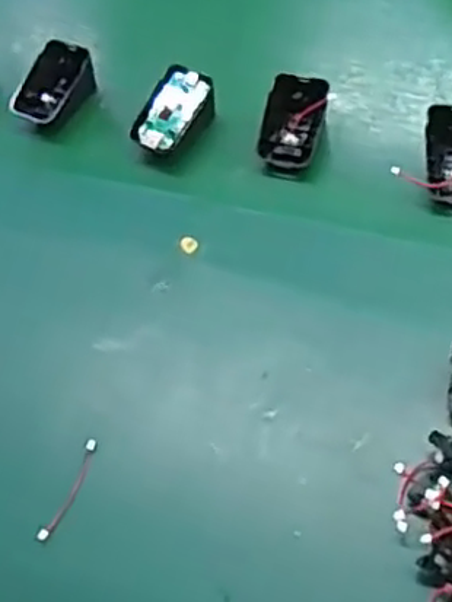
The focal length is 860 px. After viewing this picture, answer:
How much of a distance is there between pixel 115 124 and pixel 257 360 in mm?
233

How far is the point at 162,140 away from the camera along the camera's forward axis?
626mm

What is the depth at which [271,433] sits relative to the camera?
515 millimetres

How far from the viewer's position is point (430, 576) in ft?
1.493

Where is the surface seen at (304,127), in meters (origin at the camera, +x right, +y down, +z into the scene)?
(0.056, -0.125, 0.613)

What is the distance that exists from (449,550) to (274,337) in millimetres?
159

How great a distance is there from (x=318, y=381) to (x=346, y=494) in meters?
0.069

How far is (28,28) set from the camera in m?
0.755

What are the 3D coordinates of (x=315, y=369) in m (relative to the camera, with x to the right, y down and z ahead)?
(0.054, 0.040, 0.530)

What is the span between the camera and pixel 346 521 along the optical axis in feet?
1.577

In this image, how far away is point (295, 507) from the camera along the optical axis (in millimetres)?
490

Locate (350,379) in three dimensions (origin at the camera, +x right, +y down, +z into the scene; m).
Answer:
(0.074, 0.046, 0.522)

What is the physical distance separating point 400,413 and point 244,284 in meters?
0.130

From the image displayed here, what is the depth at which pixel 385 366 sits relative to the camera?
0.523 meters

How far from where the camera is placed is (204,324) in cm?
55.6

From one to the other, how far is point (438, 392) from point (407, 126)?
0.214m

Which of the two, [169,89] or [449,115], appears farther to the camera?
[169,89]

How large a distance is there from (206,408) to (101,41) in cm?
38.2

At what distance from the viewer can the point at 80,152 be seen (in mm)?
660
